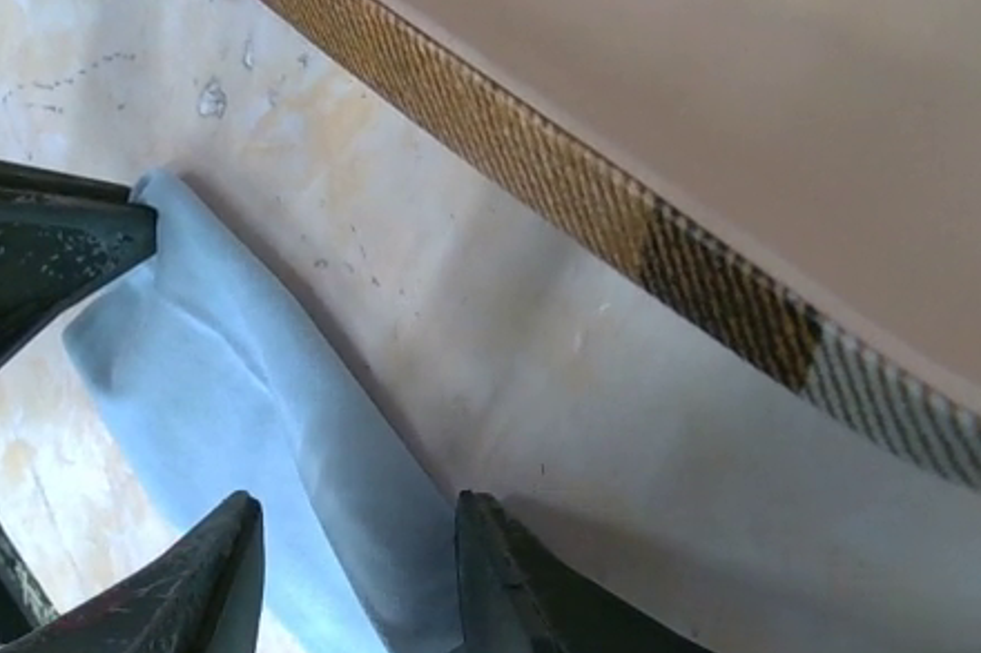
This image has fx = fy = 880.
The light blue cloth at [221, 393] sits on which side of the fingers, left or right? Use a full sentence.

From the hand's current position, the light blue cloth at [221, 393] is to the left.

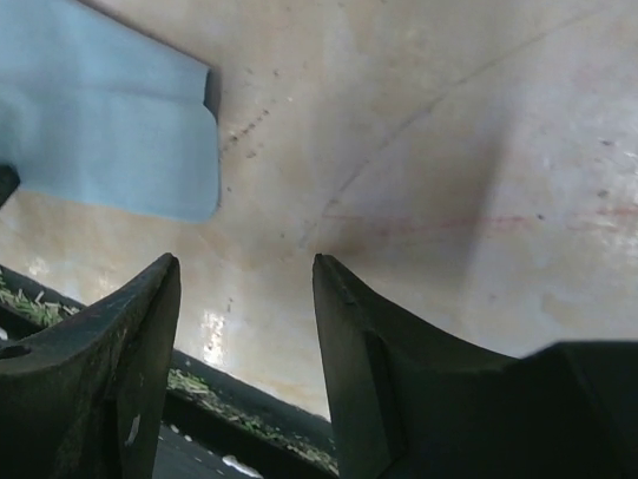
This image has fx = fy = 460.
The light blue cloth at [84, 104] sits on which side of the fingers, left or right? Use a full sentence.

From the hand's current position, the light blue cloth at [84, 104] is to the left.

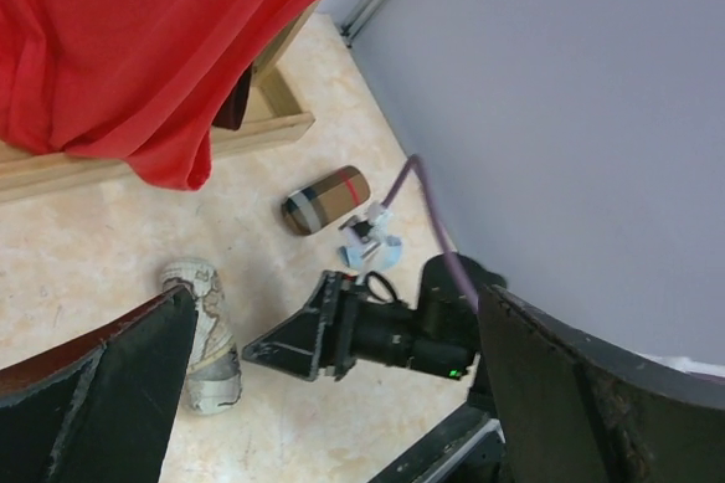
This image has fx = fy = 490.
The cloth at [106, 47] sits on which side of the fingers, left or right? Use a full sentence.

From the hand's current position, the cloth at [106, 47] is to the left.

